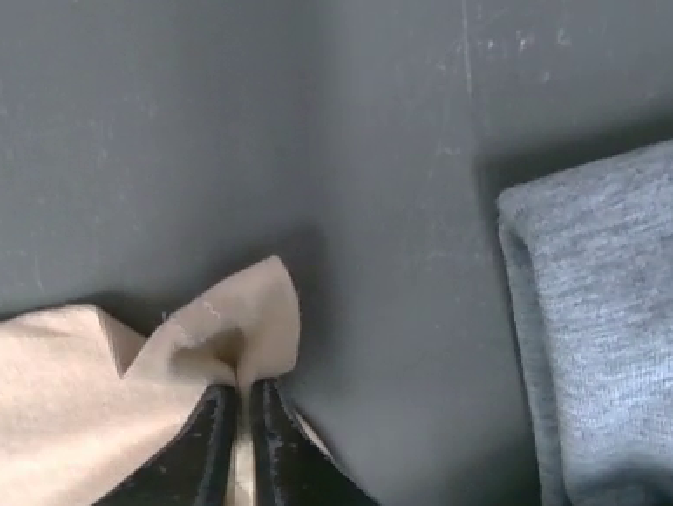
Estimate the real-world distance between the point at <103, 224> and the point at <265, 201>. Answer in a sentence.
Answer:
It comes to 1.3 inches.
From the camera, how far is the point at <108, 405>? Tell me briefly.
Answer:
Maybe 5.8 inches.
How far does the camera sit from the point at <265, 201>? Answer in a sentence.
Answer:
Its depth is about 5.1 inches.
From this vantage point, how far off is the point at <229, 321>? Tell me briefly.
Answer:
5.4 inches or so.
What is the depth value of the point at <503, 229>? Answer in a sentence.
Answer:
I'd estimate 5.1 inches.
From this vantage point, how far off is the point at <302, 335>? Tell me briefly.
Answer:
Depth: 5.6 inches.
